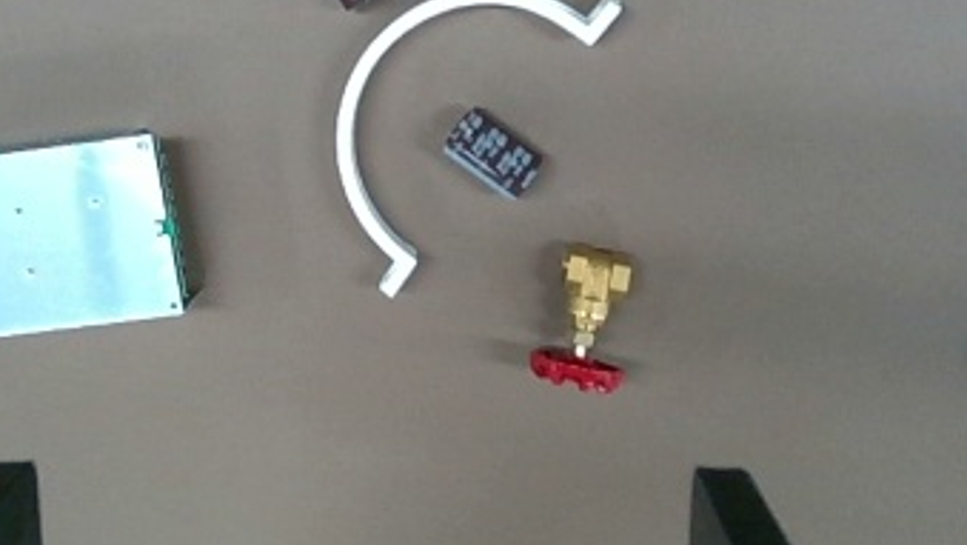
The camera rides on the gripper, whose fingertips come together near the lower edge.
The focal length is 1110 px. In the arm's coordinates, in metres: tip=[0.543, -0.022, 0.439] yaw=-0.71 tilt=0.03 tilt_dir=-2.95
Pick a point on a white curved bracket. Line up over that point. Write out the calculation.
White curved bracket: pixel (586, 27)
Going straight down, the gripper lands at: (433, 129)
Offset right in the image ~ 0.080 m
Offset up in the image ~ 0.056 m
Image right, in the arm's axes = (cos(yaw), sin(yaw)) = (cos(-0.71), sin(-0.71)) = (0.758, -0.652)
Image up, in the arm's axes = (-sin(yaw), cos(yaw)) = (0.652, 0.758)
Move = offset right * image right + offset up * image up = 0.080 * (0.758, -0.652) + 0.056 * (0.652, 0.758) = (0.097, -0.010) m
Goal = tip + move = (0.543, -0.022) + (0.097, -0.010) = (0.640, -0.032) m
Distance to move = sqrt(0.097**2 + (-0.010)**2) = 0.098 m
Lined up before the move (within 0.02 m)? 0.098 >= 0.02, so no
